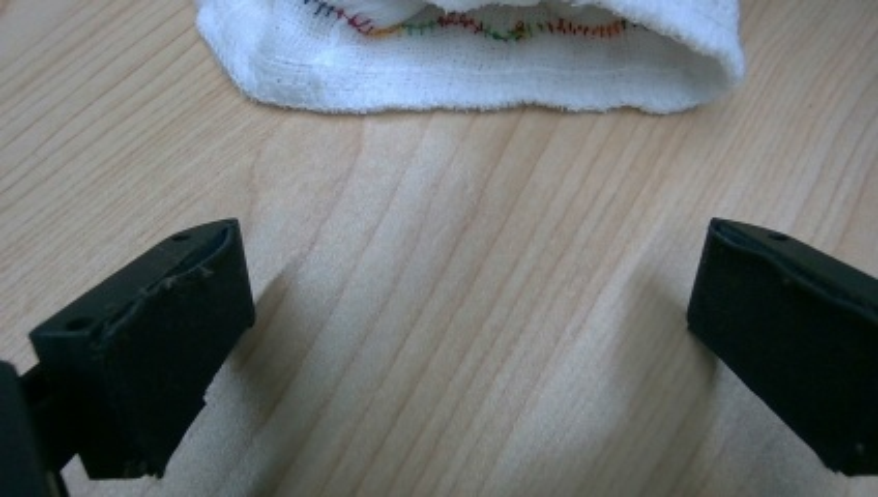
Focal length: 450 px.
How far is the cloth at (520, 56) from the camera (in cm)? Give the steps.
Actual size ≈ 13.0 cm
Opposite edges: (216, 56), (742, 56)
Apparent size = 742 − 216 = 526 px
Depth = focal length × actual size ÷ apparent size = 450 × 13.0 ÷ 526 = 11.1 cm
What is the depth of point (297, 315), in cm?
9.5
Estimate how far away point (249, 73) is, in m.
0.116
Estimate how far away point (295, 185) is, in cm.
10.7
